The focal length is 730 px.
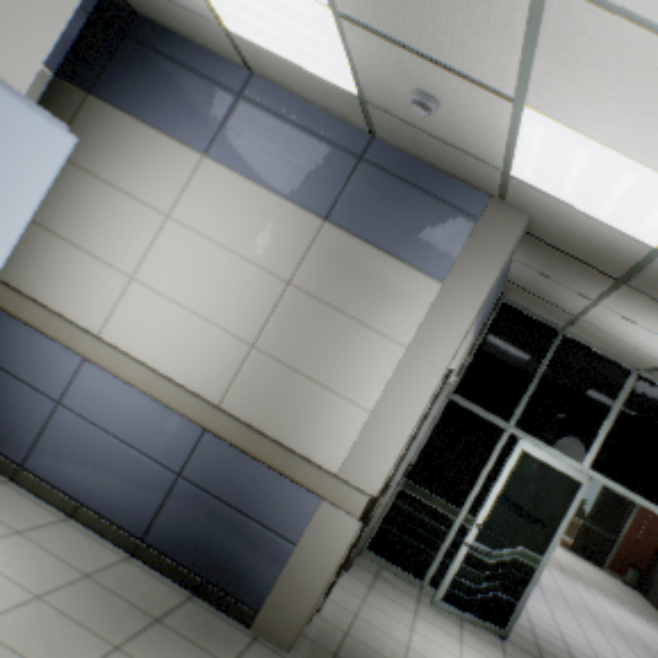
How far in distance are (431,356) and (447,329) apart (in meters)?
0.21

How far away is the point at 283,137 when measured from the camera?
5204mm

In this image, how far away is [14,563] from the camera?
165 inches

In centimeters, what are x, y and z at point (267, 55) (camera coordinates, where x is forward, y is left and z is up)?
(473, 36, 174)

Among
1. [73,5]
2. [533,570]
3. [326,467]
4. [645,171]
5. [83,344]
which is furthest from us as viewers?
[533,570]

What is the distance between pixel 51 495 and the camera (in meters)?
5.20

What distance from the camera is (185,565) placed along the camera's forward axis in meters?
4.99

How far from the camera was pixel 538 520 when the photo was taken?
7.62m

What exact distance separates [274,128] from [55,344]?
215cm

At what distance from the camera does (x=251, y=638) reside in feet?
15.5

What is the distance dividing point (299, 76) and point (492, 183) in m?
1.43

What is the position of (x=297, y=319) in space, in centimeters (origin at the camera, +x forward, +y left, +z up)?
(504, 19, 6)

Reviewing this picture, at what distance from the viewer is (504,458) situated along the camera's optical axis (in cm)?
789

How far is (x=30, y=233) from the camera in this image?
5.47 meters

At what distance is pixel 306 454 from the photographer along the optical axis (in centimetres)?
492

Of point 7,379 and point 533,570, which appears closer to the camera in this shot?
point 7,379

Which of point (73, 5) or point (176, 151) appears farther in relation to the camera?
point (176, 151)

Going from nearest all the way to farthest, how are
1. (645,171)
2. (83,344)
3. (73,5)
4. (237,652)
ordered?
1. (73,5)
2. (645,171)
3. (237,652)
4. (83,344)

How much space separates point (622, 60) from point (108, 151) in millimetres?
3927

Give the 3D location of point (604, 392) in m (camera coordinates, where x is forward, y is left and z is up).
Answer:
(7.77, -3.08, -0.71)

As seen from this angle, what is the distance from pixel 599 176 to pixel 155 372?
3.16m

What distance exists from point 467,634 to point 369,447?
11.4ft

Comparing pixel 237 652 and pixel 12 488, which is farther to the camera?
pixel 12 488
